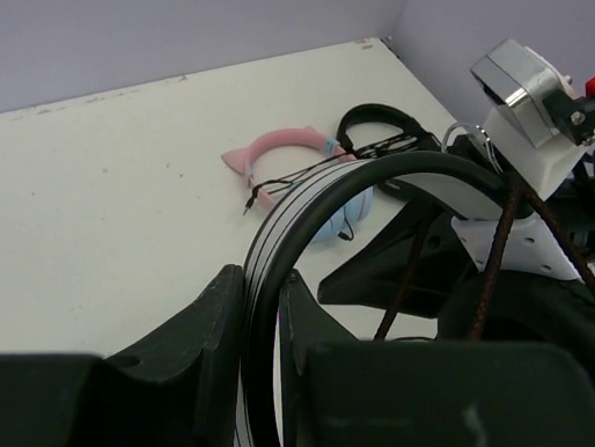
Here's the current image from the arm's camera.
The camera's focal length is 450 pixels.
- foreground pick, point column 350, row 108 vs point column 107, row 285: point column 107, row 285
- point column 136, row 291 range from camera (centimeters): 54.8
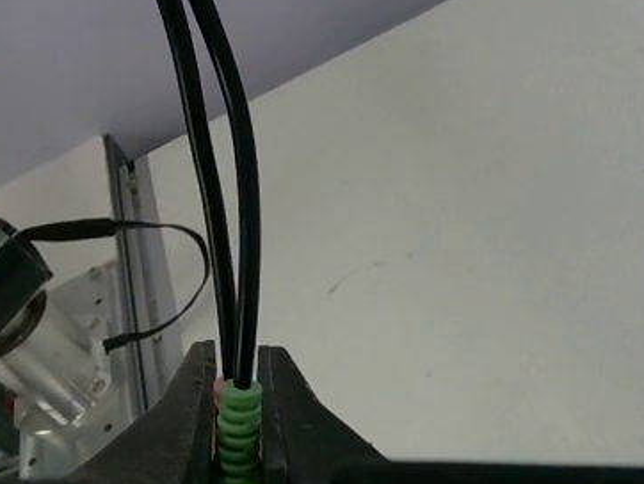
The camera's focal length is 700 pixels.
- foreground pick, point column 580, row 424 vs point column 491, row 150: point column 580, row 424
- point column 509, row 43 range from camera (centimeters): 58.5
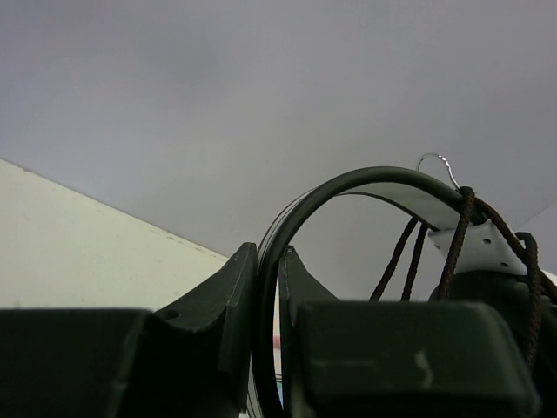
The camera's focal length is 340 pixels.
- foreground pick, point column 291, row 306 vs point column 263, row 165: point column 291, row 306
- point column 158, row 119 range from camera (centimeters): 63.4
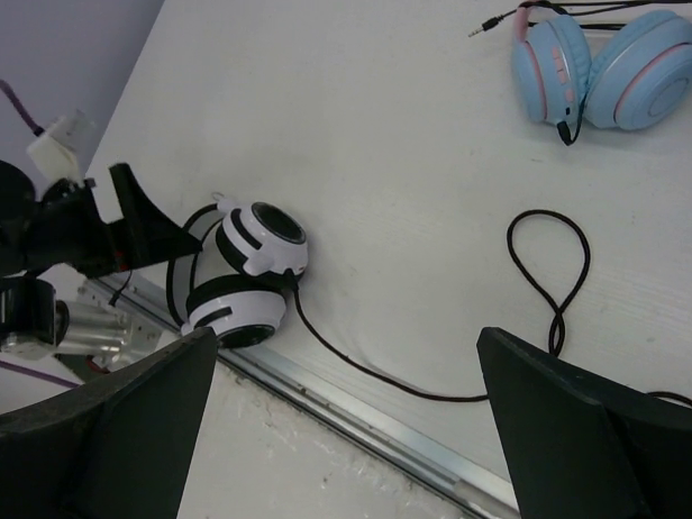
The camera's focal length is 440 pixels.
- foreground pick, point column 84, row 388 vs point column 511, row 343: point column 84, row 388
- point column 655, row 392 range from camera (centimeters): 32.1
